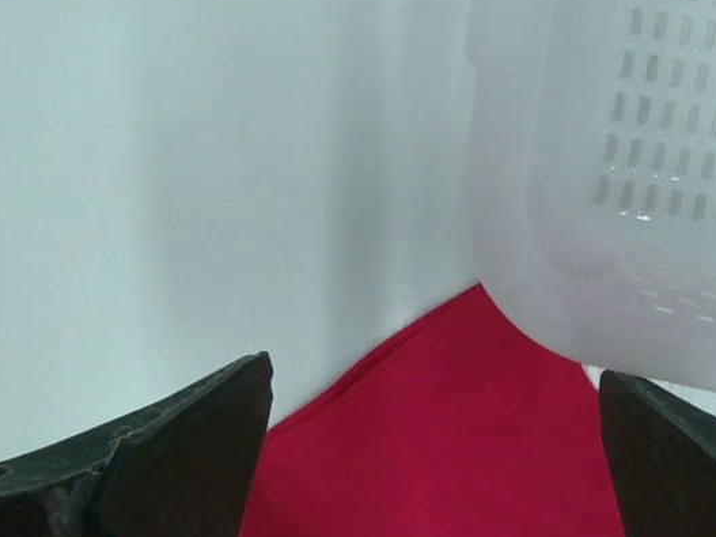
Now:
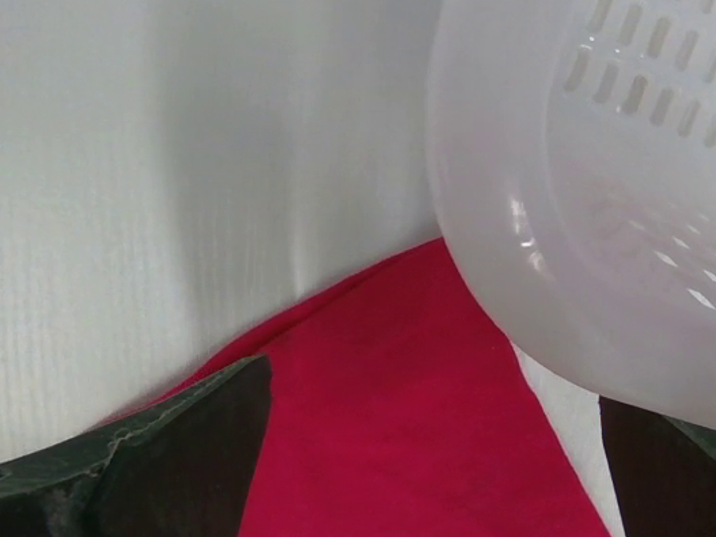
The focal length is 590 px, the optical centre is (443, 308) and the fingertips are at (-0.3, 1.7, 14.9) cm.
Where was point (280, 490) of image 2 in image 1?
[401, 481]
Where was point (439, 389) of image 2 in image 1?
[519, 390]
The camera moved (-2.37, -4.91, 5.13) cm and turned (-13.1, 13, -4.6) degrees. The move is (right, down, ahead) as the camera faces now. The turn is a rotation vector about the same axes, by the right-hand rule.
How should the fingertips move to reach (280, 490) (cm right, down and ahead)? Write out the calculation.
Match in image 1: (401, 481)
Lens distortion: small
With the camera's turn undone = (401, 481) rotated by (13.1, -13, 4.6) degrees = (257, 336)
Parallax in y = 336 - 490 = -154 px
Pixels from centre = 336 - 308 = 28 px
Depth = (focal length · move down - pixels from centre · move ahead) / parallax = (590 · (-4.91) - 28 · 5.13) / (-154) = (-2896.9 - 143.64) / (-154) = -3040.54 / (-154) = 19.7 cm
Right of the camera = (x - centre x) · depth / focal length = (280 - 443) · 19.7 / 590 = -5.4 cm
Down from the camera = (y - centre y) · depth / focal length = (490 - 308) · 19.7 / 590 = 6.1 cm
From the fingertips = (right, down, depth) - fingertips = (-5.4, 6.1, 19.7) - (-0.3, 1.7, 14.9) = (-5.1, 4.4, 4.8) cm
If I closed now, would that point be between the fingertips? no
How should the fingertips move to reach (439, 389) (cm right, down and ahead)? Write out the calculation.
Match in image 1: (519, 390)
Lens distortion: small
With the camera's turn undone = (519, 390) rotated by (13.1, -13, 4.6) degrees = (383, 254)
Parallax in y = 254 - 389 = -135 px
Pixels from centre = 254 - 308 = -54 px
Depth = (focal length · move down - pixels from centre · move ahead) / parallax = (590 · (-4.91) - (-54) · 5.13) / (-135) = (-2896.9 - (-277.02)) / (-135) = -2619.88 / (-135) = 19.4 cm
Right of the camera = (x - centre x) · depth / focal length = (439 - 443) · 19.4 / 590 = -0.1 cm
Down from the camera = (y - centre y) · depth / focal length = (389 - 308) · 19.4 / 590 = 2.7 cm
From the fingertips = (right, down, depth) - fingertips = (-0.1, 2.7, 19.4) - (-0.3, 1.7, 14.9) = (0.2, 1.0, 4.5) cm
If I closed now, would that point be between the fingertips? no
